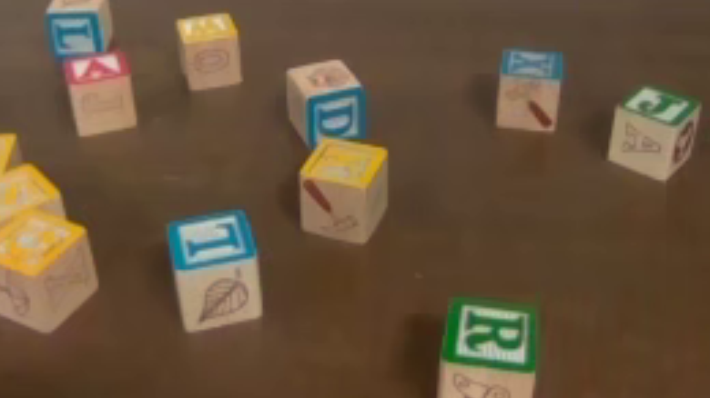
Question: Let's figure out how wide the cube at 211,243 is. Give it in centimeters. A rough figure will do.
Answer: 3 centimeters

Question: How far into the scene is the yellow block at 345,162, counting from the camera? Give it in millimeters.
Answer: 381 millimeters

